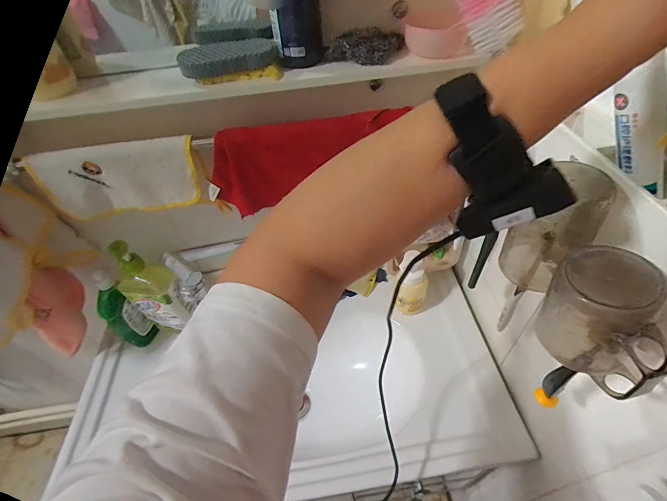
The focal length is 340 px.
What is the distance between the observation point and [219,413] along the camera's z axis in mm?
175

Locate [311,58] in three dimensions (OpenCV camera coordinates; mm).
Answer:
(-29, -256, 457)

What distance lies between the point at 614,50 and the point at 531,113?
0.041m

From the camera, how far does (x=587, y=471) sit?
0.453m

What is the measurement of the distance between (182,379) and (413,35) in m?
0.477

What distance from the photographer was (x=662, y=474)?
346 millimetres

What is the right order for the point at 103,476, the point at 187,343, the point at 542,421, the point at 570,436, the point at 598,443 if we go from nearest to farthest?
the point at 103,476 < the point at 187,343 < the point at 598,443 < the point at 570,436 < the point at 542,421

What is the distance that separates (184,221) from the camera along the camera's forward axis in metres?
0.787

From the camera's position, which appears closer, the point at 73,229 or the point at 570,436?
the point at 570,436

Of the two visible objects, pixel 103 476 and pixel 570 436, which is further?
pixel 570 436

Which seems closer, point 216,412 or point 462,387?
point 216,412

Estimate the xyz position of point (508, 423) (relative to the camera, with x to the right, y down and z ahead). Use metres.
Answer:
(0.295, 0.292, 0.580)

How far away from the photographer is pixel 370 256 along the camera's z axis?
23.3cm

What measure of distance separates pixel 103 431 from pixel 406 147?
223mm

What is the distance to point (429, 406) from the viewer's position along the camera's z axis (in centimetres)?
63.2

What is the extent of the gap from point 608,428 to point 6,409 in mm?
1648

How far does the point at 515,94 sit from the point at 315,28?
35.7 centimetres

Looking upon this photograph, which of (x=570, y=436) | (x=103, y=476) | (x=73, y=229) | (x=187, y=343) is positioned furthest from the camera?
(x=73, y=229)

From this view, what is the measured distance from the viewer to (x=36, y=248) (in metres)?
0.616

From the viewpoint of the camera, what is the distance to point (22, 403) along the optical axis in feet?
3.839

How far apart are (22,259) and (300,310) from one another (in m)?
0.638

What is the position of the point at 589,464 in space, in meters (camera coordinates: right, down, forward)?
(0.334, 0.279, 0.447)

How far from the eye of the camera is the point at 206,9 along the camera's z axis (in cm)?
191.9
